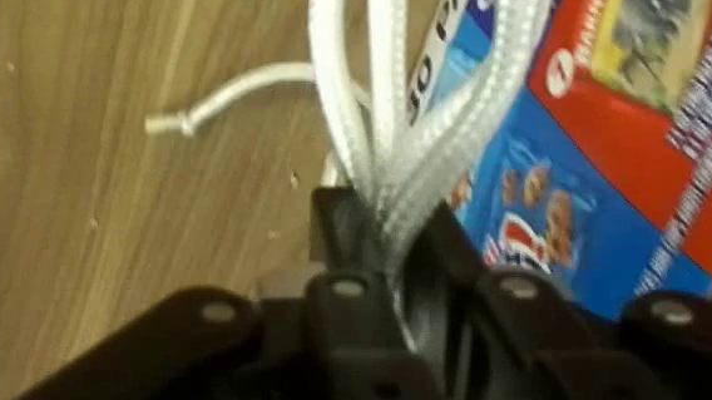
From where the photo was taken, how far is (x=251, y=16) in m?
0.415

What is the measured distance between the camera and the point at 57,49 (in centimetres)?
40.4

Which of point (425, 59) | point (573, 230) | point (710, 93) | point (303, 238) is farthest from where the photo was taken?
point (303, 238)

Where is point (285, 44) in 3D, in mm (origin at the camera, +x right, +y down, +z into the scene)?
(-33, -73, 426)

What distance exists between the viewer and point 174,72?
0.423 meters

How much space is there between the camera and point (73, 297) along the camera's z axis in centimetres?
48.5

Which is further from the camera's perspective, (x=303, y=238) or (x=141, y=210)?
(x=303, y=238)

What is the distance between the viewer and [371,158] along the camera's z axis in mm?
164

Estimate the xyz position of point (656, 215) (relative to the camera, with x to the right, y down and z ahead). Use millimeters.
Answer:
(79, 3, 262)

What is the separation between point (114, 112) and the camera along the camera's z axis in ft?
1.404

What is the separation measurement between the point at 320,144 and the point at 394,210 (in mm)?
306

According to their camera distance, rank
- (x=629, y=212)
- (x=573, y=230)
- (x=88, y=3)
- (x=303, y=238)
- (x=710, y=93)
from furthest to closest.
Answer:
(x=303, y=238) → (x=88, y=3) → (x=573, y=230) → (x=629, y=212) → (x=710, y=93)

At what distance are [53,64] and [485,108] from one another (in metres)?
0.301

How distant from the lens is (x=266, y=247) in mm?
491

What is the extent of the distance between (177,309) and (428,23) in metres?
0.332

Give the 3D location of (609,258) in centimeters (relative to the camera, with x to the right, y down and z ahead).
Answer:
(7.1, 1.6, 27.9)

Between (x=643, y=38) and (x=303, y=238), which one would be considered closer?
(x=643, y=38)

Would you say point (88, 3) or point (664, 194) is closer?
point (664, 194)

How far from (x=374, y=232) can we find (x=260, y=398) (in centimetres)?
4.3

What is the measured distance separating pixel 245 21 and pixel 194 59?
1.17 inches

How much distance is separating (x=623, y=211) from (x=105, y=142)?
0.255 metres

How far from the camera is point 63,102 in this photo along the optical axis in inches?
16.50

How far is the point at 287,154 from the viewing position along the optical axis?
1.513 feet
